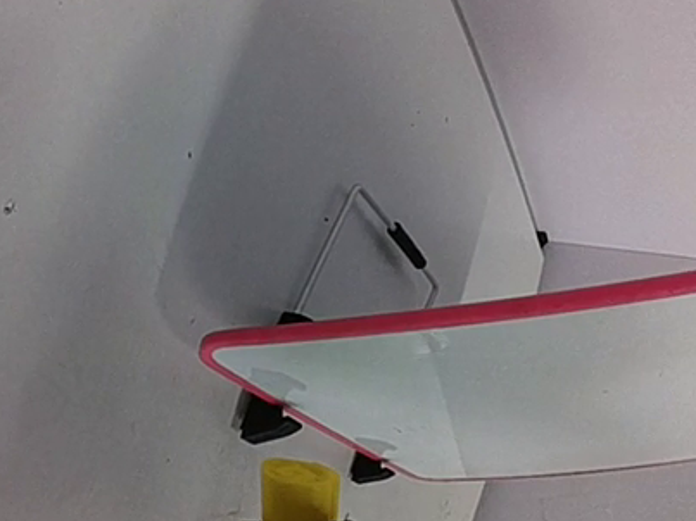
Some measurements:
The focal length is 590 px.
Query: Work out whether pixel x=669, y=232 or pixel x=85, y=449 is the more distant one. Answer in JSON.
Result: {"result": "pixel x=669, y=232"}
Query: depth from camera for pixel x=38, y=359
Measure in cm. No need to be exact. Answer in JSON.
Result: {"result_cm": 20}
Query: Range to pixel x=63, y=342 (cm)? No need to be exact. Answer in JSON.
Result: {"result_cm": 21}
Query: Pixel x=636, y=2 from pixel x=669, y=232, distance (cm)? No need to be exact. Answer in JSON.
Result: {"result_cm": 42}
